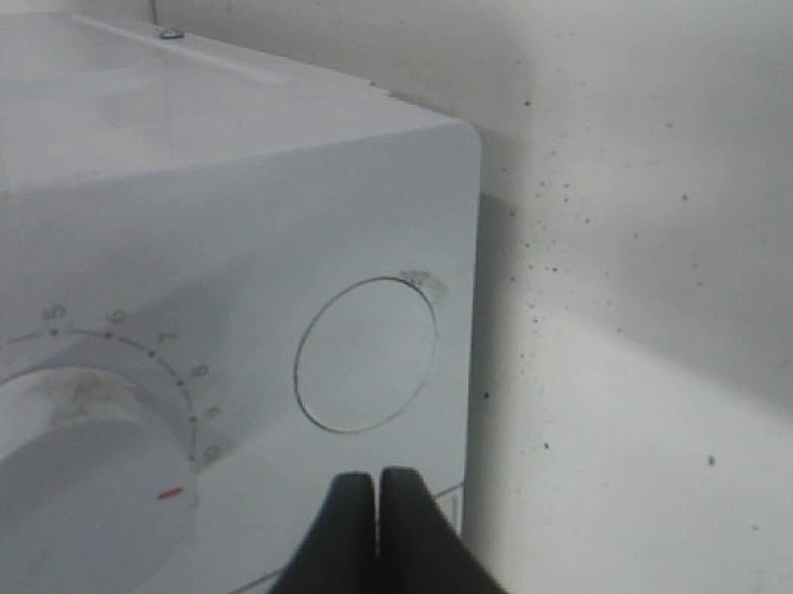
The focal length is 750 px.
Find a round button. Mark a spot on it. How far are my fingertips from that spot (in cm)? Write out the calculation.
Where the fingertips would meet: at (361, 526), depth ≈ 12.0 cm
Round button: at (365, 355), depth ≈ 14.6 cm
Ahead = object depth − fingertip depth = 14.6 − 12.0 = 2.6 cm
Right of the fingertips ≈ 0.1 cm
Down from the fingertips ≈ -2.7 cm
Total distance = √(ahead² + right² + down²) = √(2.6² + 0.1² + (-2.7)²) = 3.7 cm
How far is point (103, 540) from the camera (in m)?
0.115
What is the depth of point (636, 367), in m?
0.145
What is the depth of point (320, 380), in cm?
14.3
